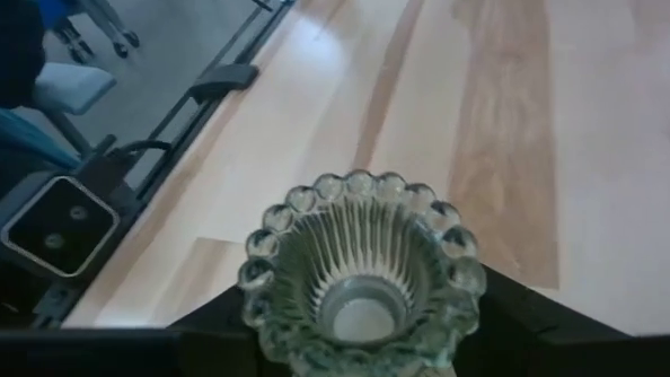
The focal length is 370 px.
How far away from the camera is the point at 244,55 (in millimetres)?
346

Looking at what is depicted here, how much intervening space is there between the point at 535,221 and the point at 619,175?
0.042 m

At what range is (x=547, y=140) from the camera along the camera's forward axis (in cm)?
17.8

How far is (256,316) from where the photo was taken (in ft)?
0.208

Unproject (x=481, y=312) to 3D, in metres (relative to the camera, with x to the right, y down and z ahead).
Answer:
(0.028, 0.024, 0.071)

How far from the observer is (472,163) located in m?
0.184

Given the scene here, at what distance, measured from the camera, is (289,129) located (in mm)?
250

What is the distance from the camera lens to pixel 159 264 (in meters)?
0.205

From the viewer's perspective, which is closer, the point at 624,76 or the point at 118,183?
the point at 624,76

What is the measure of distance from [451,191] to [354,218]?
107 mm

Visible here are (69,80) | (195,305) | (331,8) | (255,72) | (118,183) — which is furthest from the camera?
(69,80)

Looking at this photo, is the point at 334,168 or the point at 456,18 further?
the point at 456,18

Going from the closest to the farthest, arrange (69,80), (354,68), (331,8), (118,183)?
(118,183) < (354,68) < (331,8) < (69,80)

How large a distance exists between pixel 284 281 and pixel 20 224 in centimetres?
17.9

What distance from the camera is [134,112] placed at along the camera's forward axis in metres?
2.465

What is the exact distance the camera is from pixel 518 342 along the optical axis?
2.37 inches

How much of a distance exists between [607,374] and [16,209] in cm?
23.7

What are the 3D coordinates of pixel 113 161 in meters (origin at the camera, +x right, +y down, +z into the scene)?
(-0.144, -0.017, 0.236)

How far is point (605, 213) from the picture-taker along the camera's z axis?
0.147 meters

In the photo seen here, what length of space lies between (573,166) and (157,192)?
0.245 m

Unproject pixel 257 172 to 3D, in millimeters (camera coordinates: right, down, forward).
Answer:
(-49, -10, 231)
